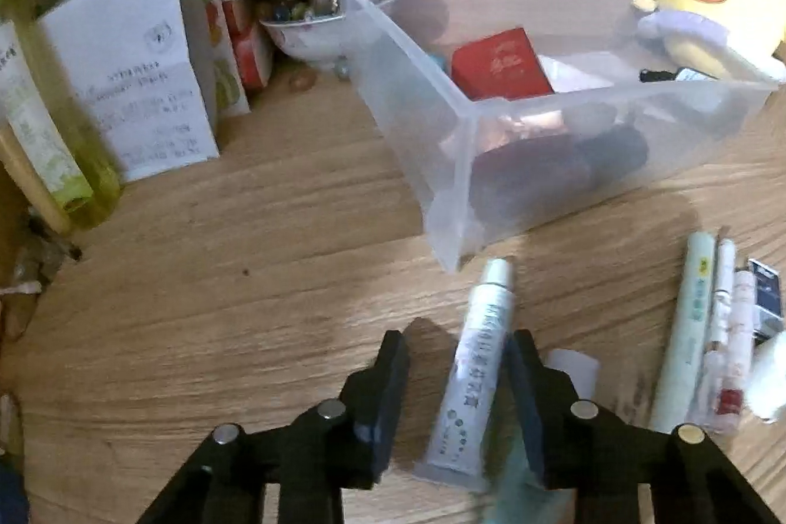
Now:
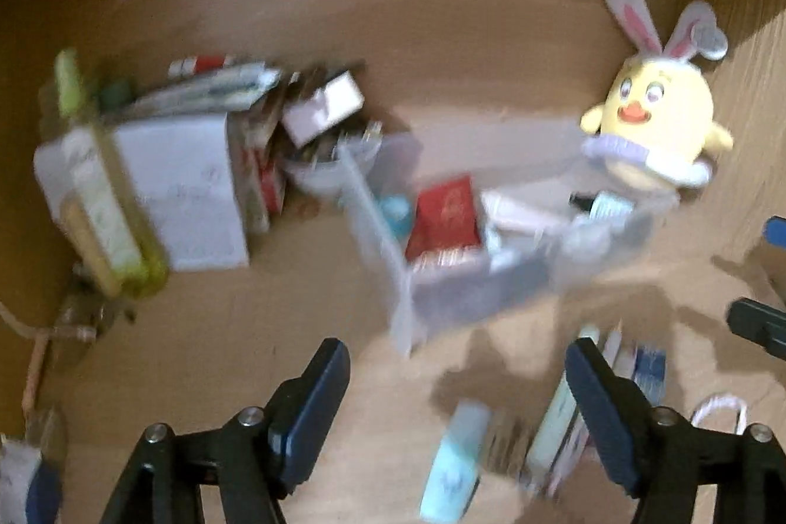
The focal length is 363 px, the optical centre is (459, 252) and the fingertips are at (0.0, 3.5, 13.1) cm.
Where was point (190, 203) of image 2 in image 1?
[138, 89]
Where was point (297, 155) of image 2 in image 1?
[285, 12]
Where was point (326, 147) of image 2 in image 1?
out of view
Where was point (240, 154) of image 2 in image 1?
[204, 10]
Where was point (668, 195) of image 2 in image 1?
[754, 80]
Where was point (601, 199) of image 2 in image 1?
[687, 72]
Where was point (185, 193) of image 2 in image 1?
[130, 77]
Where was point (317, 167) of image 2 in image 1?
[313, 21]
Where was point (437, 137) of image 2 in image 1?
out of view
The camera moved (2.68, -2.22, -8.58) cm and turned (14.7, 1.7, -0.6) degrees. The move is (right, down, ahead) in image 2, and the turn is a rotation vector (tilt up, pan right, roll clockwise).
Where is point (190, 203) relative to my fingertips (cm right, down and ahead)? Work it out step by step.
Same point in image 1: (138, 89)
Lens distortion: too large to triangulate
Depth ~ 22.5 cm
Right of the camera ~ -21.0 cm
Down from the camera ~ -3.8 cm
From the fingertips = (right, down, depth) - fingertips = (-21.0, -3.8, 22.5) - (0.0, 3.5, 13.1) = (-21.0, -7.3, 9.4) cm
Would the fingertips close on that exact spot? no
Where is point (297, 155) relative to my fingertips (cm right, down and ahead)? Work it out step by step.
Same point in image 1: (285, 12)
Lens distortion: too large to triangulate
Depth ~ 30.2 cm
Right of the camera ~ -14.8 cm
Down from the camera ~ -8.9 cm
From the fingertips = (right, down, depth) - fingertips = (-14.8, -8.9, 30.2) - (0.0, 3.5, 13.1) = (-14.8, -12.4, 17.1) cm
Would the fingertips close on that exact spot? no
